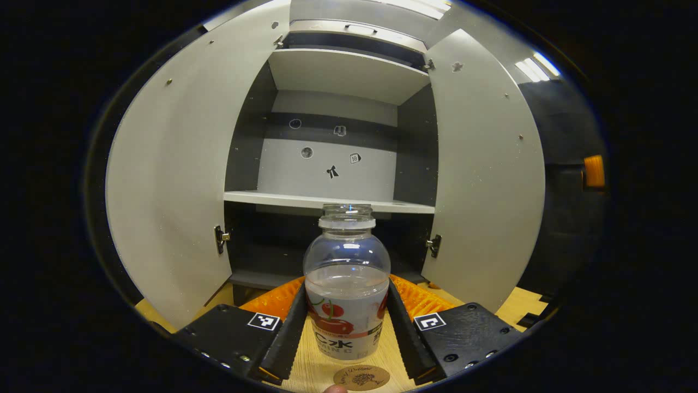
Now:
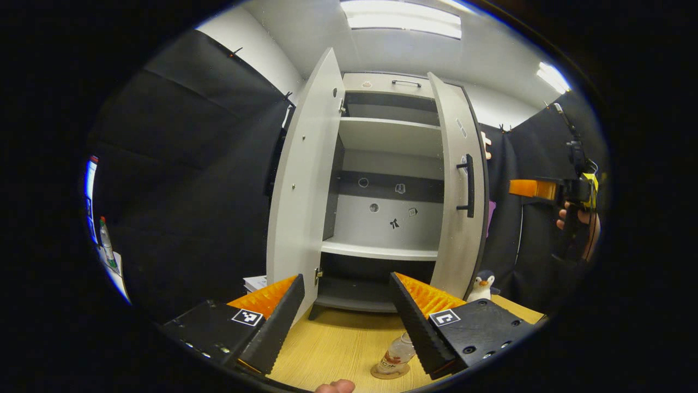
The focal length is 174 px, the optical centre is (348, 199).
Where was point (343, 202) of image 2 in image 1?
[270, 147]
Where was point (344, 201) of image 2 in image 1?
[270, 145]
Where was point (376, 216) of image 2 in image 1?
[309, 163]
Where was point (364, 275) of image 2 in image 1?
[300, 241]
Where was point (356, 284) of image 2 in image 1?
[289, 252]
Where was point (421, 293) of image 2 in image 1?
on the gripper
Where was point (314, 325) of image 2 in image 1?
hidden
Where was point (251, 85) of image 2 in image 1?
out of view
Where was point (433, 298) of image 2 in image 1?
on the gripper
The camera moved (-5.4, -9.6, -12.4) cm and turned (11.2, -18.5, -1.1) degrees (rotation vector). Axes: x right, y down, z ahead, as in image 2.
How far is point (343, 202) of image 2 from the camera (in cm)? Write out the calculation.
In image 1: (270, 147)
Lens distortion: too large to triangulate
Depth by eye ~ 68.8 cm
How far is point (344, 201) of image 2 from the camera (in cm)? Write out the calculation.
In image 1: (270, 145)
Lens distortion: too large to triangulate
Depth by eye ~ 68.9 cm
